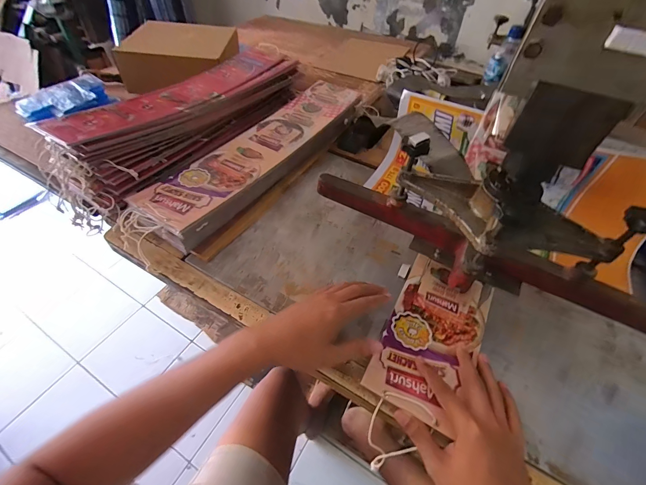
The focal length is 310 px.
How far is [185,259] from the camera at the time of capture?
49.4 cm

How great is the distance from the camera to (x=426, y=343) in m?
0.428

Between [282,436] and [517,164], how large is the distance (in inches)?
25.25

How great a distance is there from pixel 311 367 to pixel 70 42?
2.734 metres

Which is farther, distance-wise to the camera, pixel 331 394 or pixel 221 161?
pixel 331 394

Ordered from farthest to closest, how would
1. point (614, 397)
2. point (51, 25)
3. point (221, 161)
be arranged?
point (51, 25), point (221, 161), point (614, 397)

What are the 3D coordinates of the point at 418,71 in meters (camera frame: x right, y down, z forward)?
(0.277, -0.495, 0.901)

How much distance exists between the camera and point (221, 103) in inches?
25.65

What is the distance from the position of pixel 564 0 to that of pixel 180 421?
516 millimetres

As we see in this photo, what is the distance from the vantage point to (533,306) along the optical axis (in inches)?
19.13

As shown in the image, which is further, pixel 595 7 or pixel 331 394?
pixel 331 394

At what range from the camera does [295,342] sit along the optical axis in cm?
36.0

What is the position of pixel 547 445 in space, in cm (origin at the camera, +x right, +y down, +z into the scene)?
(25.7, 23.2, 36.4)

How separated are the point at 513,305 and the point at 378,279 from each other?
20.7 centimetres

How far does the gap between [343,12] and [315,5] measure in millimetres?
179

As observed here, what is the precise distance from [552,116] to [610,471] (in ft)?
1.284

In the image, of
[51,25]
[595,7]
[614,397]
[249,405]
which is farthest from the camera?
[51,25]

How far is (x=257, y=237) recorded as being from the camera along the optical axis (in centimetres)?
53.4

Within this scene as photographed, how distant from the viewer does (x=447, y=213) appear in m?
0.388

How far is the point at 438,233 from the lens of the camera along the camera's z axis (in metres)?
0.459

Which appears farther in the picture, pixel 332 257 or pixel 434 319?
pixel 332 257

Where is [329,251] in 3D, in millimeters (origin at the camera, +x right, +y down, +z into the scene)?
(10, 14, 529)

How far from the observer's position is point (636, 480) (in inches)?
13.84
